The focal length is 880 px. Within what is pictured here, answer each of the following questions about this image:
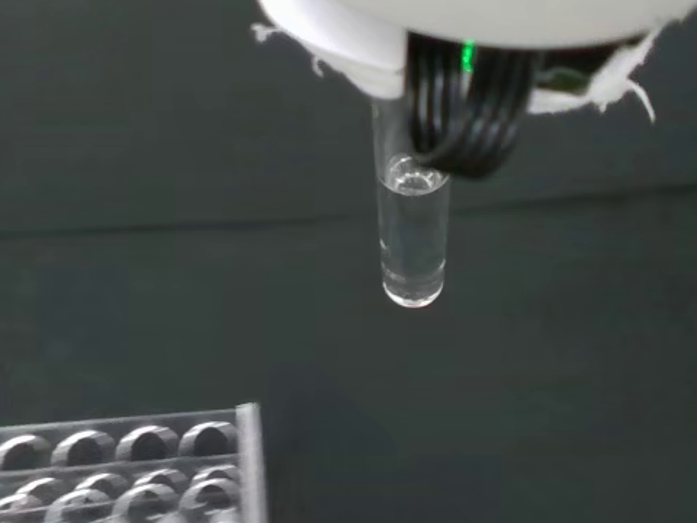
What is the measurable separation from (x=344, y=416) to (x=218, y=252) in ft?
0.41

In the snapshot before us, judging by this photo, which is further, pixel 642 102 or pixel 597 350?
pixel 642 102

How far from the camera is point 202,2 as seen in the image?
0.66 m

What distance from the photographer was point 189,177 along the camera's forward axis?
0.53 m

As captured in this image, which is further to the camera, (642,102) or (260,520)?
(642,102)

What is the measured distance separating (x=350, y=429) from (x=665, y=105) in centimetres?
32.9

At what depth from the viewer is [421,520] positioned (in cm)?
39.4

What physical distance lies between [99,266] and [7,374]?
3.09 inches

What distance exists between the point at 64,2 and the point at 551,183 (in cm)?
38.3

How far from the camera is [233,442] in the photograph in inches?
15.95

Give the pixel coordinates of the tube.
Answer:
[413, 234]

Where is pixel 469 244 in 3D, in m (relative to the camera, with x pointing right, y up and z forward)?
(0.069, 0.010, 0.507)

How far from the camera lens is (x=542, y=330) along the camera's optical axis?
0.47 m

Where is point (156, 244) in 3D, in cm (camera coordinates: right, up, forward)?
(-10.9, 0.9, 49.7)

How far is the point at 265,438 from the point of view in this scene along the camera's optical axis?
0.42 m

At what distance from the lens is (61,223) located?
50.5 centimetres

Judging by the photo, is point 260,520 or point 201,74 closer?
point 260,520

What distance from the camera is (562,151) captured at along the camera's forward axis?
56.3cm
